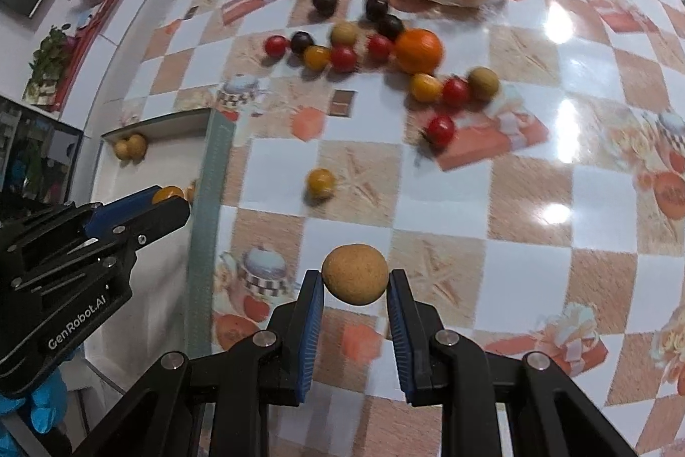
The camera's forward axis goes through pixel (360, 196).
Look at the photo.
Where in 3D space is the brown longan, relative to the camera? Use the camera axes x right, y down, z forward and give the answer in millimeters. [1, 26, 111]
